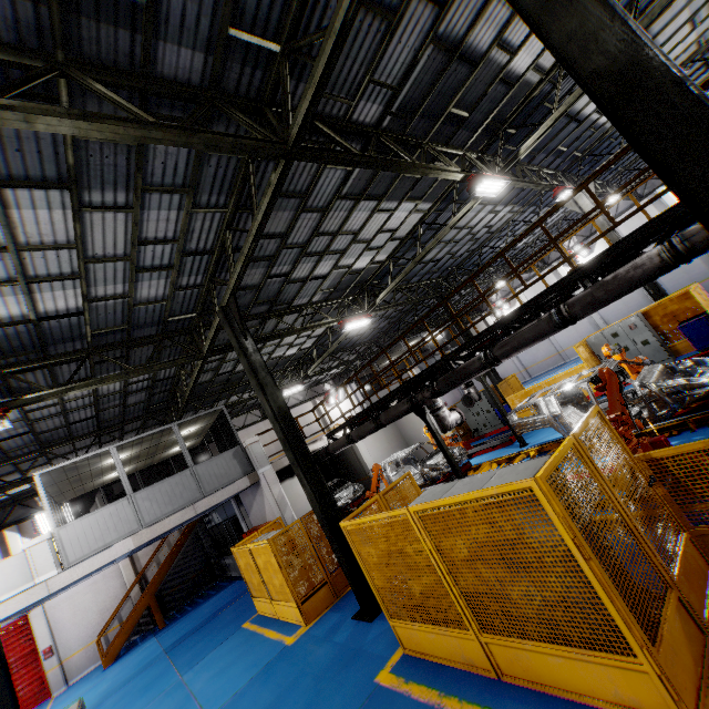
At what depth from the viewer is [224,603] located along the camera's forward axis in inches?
614

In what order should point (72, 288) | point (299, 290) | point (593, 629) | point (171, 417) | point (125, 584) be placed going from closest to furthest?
point (593, 629) < point (72, 288) < point (299, 290) < point (171, 417) < point (125, 584)

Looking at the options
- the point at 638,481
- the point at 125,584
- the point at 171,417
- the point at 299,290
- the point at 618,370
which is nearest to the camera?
the point at 638,481

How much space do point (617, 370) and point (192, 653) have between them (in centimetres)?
1897

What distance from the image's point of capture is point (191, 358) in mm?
11289

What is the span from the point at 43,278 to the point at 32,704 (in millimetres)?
21187

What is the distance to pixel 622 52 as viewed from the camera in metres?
2.68

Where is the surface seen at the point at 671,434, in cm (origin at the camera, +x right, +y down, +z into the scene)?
(711, 180, 794)

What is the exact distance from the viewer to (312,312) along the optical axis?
1609 cm

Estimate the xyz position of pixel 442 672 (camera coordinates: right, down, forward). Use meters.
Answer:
(1.24, 4.48, 4.98)

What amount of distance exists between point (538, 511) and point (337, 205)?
887 centimetres

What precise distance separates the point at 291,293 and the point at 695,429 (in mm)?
11904

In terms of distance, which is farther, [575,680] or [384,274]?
[384,274]

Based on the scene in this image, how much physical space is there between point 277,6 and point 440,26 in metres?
3.33

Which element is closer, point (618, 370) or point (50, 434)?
point (50, 434)

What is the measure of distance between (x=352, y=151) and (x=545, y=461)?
6.52 meters

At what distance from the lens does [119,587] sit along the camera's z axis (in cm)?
1917

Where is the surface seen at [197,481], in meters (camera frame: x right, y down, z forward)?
(-5.69, 4.60, 12.86)

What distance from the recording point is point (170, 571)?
810 inches

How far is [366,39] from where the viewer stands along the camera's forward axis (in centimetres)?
612

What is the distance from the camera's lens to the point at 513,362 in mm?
35875

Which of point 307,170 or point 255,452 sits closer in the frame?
point 307,170

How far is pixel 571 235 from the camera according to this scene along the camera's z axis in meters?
10.7
